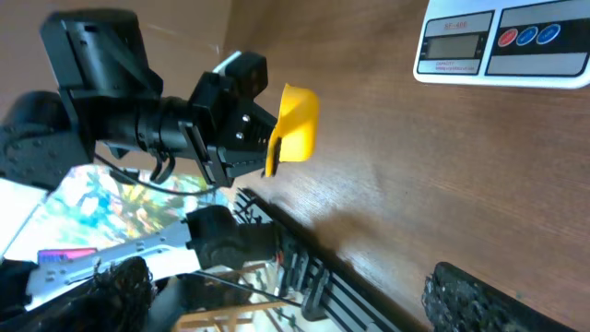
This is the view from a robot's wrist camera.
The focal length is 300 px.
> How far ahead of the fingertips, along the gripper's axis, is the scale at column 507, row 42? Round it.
0.20m
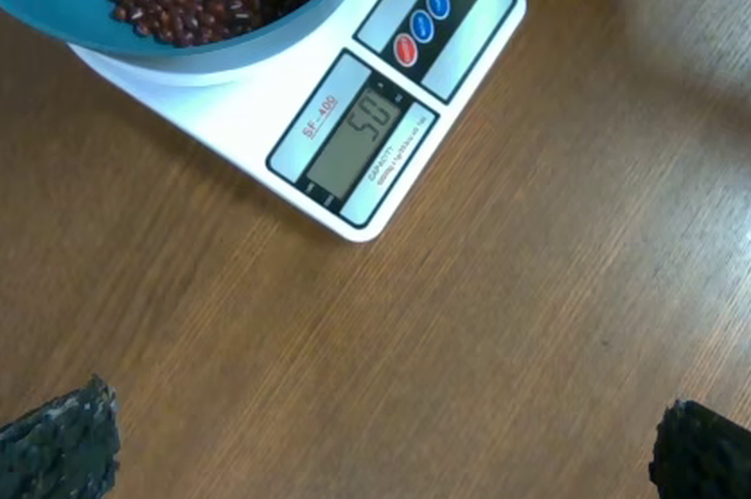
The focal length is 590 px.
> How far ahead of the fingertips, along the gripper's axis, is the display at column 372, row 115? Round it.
0.20m
